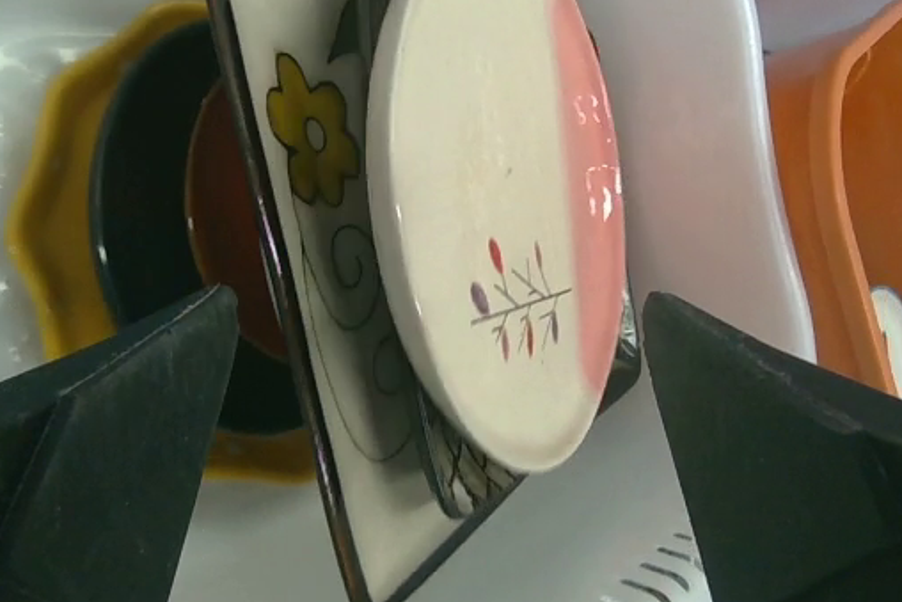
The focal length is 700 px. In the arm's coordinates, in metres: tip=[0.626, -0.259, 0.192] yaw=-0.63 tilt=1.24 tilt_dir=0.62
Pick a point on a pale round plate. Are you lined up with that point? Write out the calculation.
Pale round plate: pixel (490, 135)
Going straight down, the gripper lands at: (293, 325)
Gap right in the picture ≈ 0.066 m
Gap up in the picture ≈ 0.069 m
Picture right, in the arm's axes = (cos(yaw), sin(yaw)) = (cos(-0.63), sin(-0.63)) = (0.808, -0.589)
Picture up, in the arm's axes = (-sin(yaw), cos(yaw)) = (0.589, 0.808)
Move = gap right × picture right + gap up × picture up = 0.066 × (0.808, -0.589) + 0.069 × (0.589, 0.808) = (0.094, 0.017) m
Target = tip + move = (0.626, -0.259) + (0.094, 0.017) = (0.720, -0.242) m
Distance to move = √(0.094² + 0.017²) = 0.096 m
Lined up (within 0.02 m)? 0.096 ≥ 0.02, so no
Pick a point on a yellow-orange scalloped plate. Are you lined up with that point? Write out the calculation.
Yellow-orange scalloped plate: pixel (45, 229)
Going straight down, the gripper lands at: (293, 325)
Gap right in the picture ≈ -0.048 m
Gap up in the picture ≈ 0.033 m
Picture right, in the arm's axes = (cos(yaw), sin(yaw)) = (cos(-0.63), sin(-0.63)) = (0.808, -0.589)
Picture up, in the arm's axes = (-sin(yaw), cos(yaw)) = (0.589, 0.808)
Move = gap right × picture right + gap up × picture up = -0.048 × (0.808, -0.589) + 0.033 × (0.589, 0.808) = (-0.019, 0.055) m
Target = tip + move = (0.626, -0.259) + (-0.019, 0.055) = (0.607, -0.204) m
Distance to move = √((-0.019)² + 0.055²) = 0.058 m
Lined up (within 0.02 m)? 0.058 ≥ 0.02, so no
